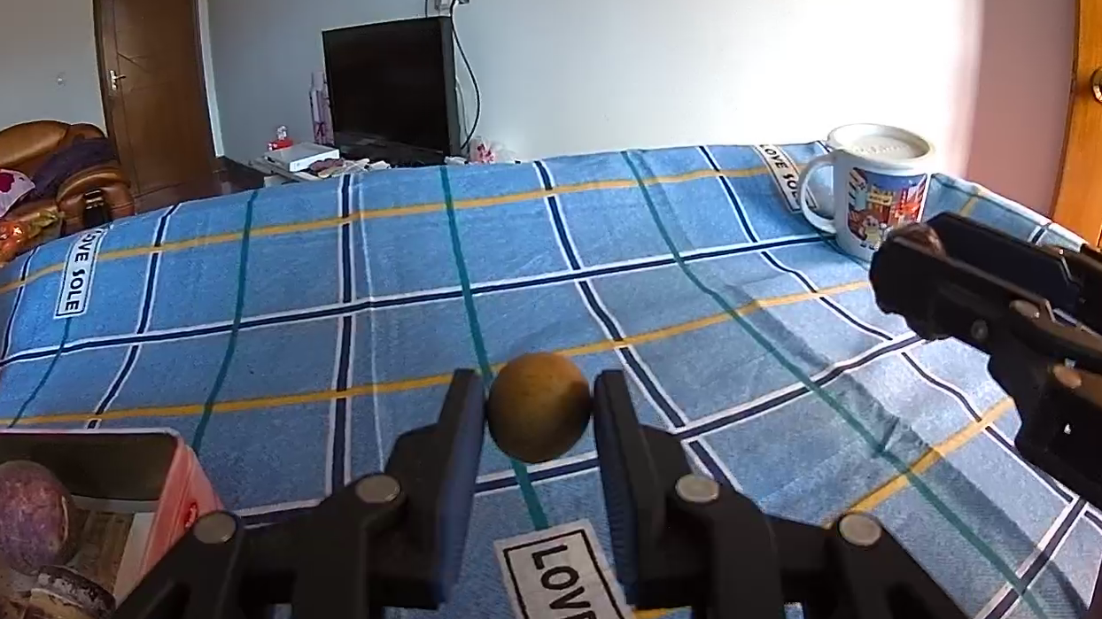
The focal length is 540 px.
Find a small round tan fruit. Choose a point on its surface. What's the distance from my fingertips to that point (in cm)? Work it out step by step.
Where the fingertips would meet: at (536, 391), depth ≈ 13.1 cm
Small round tan fruit: at (540, 397), depth ≈ 11.7 cm
Ahead = object depth − fingertip depth = 11.7 − 13.1 = -1.4 cm
Right of the fingertips ≈ 0.1 cm
Down from the fingertips ≈ -0.2 cm
Distance = √(ahead² + right² + down²) = √((-1.4)² + 0.1² + (-0.2)²) = 1.4 cm
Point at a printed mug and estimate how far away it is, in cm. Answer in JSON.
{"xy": [880, 166], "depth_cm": 34.7}
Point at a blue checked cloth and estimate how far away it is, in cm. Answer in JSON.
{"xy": [298, 325], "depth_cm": 31.7}
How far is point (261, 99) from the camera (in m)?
3.004
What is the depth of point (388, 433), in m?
0.236
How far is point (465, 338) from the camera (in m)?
0.313
